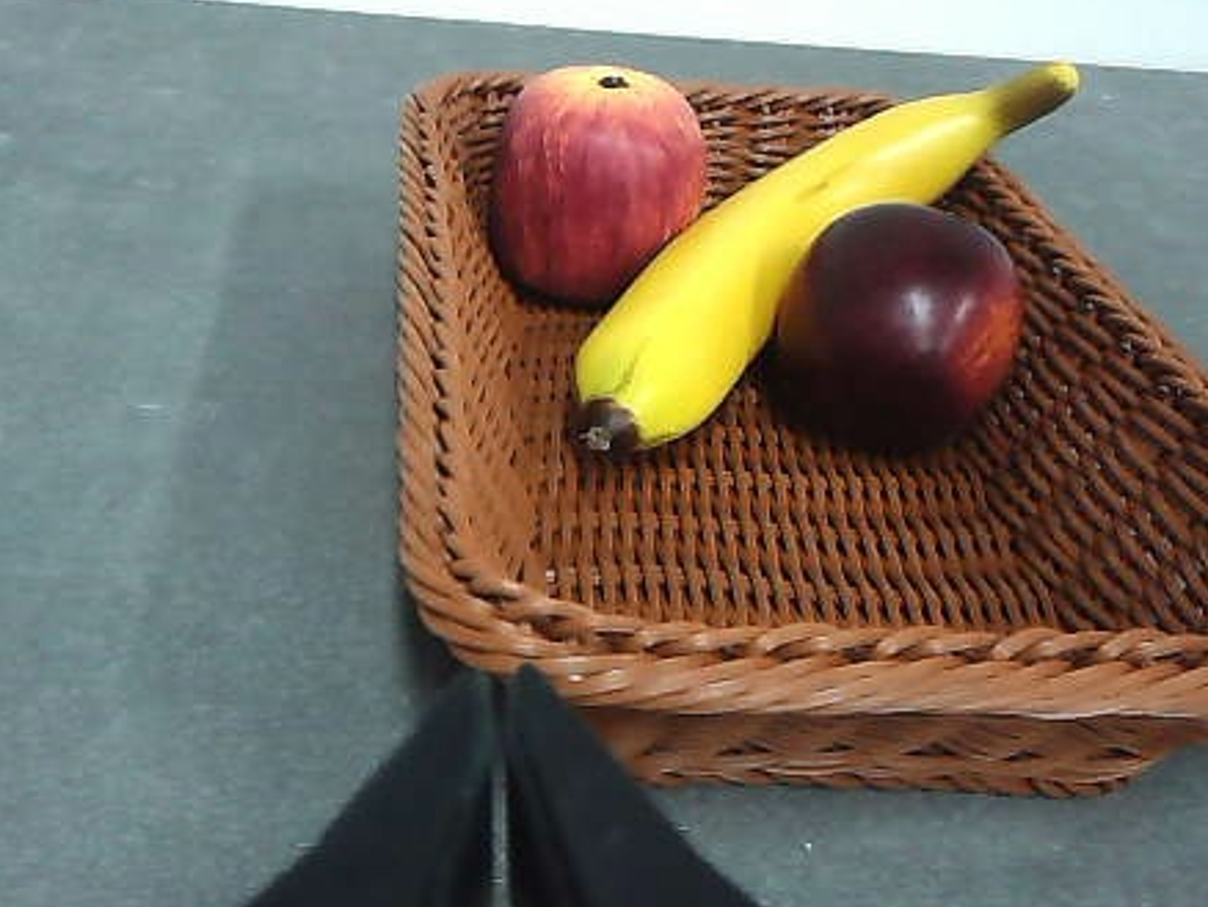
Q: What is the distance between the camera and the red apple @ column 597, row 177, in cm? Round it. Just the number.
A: 38
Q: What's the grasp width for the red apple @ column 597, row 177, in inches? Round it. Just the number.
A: 3
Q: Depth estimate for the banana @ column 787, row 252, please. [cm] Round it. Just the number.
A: 37
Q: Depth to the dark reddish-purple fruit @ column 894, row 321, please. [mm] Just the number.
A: 329
